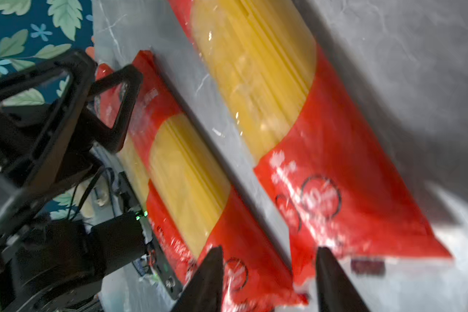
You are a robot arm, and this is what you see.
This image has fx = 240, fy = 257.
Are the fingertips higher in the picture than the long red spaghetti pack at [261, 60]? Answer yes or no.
no
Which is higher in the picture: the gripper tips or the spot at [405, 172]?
the spot at [405, 172]
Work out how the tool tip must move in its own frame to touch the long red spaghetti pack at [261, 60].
0.002 meters to the left, 0.054 meters up, 0.073 meters forward
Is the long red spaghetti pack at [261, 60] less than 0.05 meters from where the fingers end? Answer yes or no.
no
